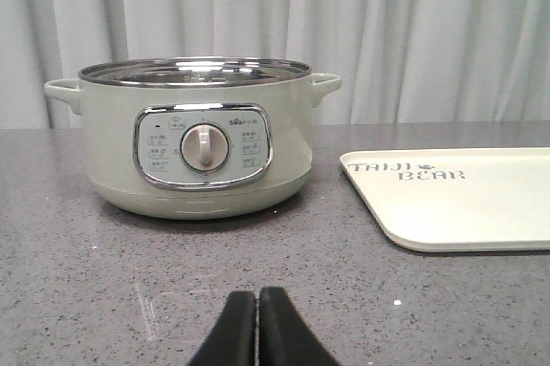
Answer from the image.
What's the depth of the pot seen at column 193, row 138 in this frame? (Unit: cm) Approximately 39.7 cm
What's the approach distance from the fingertips to the tray seen at column 451, row 200? (Unit: cm) Approximately 36.2 cm
How far sideways must you move the gripper to be aligned with the tray seen at column 451, row 200? (Unit: cm) Right 21.4 cm
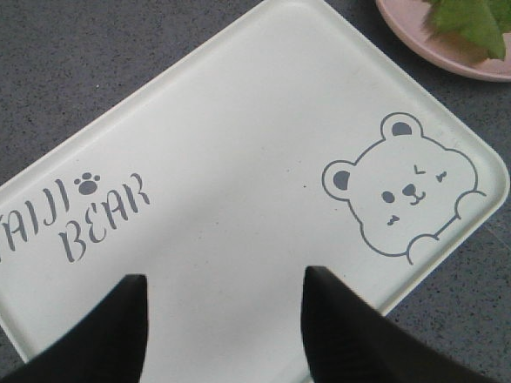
What's the depth of the tray seen at column 283, row 151 in this frame? (Unit: cm) Approximately 36.2 cm
What's the approach distance from the fingertips to the pink plate seen at column 452, row 52? (Unit: cm) Approximately 29.3 cm
How far sideways must you move the gripper to be aligned with the tray seen at column 283, row 151? (Unit: cm) Right 5.5 cm
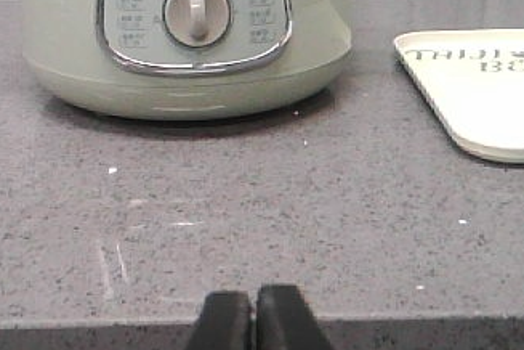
What's the depth of the pot seen at column 175, row 5 in this frame? (Unit: cm) Approximately 47.2 cm
How far sideways must you move the gripper to be aligned with the pot seen at column 175, row 5? (Unit: cm) Left 3.7 cm
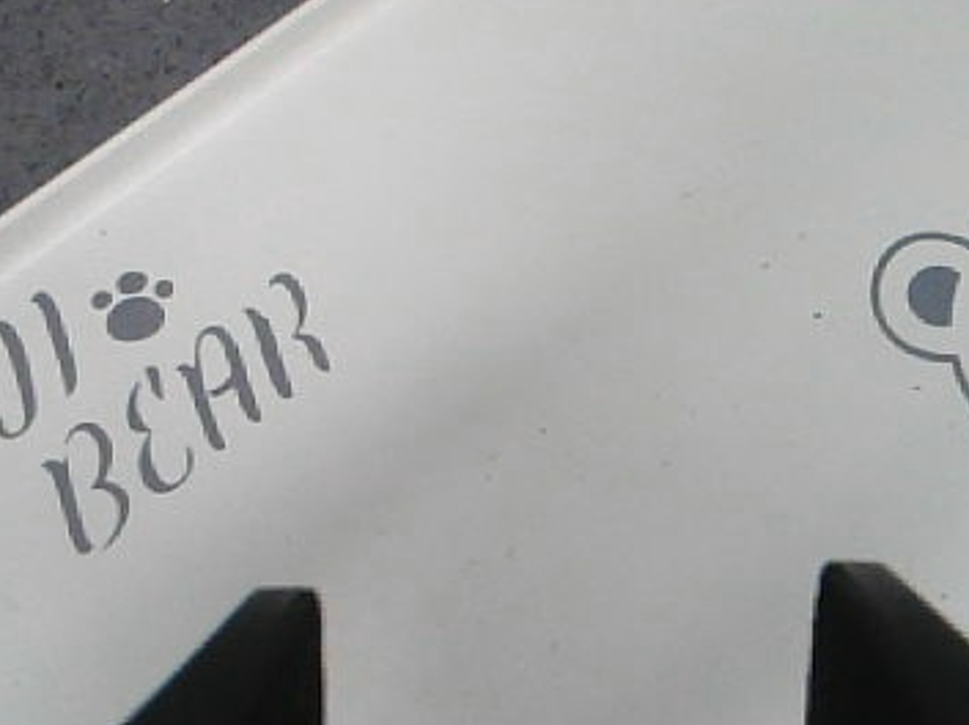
What's the depth of the tray seen at column 750, row 201 in this frame? (Unit: cm) Approximately 36.4 cm
How far sideways must you move the gripper to be aligned with the tray seen at column 750, row 201? (Unit: cm) Right 5.6 cm
